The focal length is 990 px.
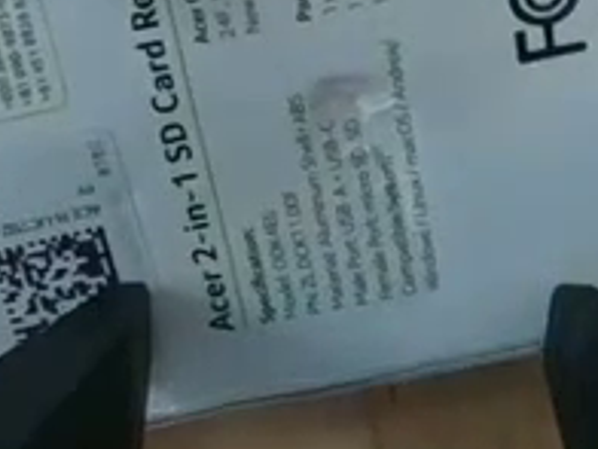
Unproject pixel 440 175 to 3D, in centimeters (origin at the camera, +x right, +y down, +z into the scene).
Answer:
(1.5, -0.5, 10.4)

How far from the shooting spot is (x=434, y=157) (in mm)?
103

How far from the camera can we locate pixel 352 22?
9.4cm

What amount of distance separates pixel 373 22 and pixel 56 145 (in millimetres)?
34

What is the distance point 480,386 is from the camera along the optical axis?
0.12m

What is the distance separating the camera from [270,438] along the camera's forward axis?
0.406 feet

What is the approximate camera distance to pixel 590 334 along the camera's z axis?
0.10 m

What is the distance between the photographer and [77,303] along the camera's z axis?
0.355 feet

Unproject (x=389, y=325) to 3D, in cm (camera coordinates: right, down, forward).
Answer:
(1.0, 1.1, 11.1)

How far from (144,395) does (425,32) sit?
0.156 ft

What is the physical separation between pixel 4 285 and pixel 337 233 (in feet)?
0.12

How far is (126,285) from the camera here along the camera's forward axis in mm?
105

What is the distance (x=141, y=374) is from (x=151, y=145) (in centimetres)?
2.4

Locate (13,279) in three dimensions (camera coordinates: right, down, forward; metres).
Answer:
(-0.031, 0.006, 0.106)

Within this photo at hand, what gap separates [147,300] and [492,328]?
3.8 cm

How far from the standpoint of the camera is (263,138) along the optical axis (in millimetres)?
100

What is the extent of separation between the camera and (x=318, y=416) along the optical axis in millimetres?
124
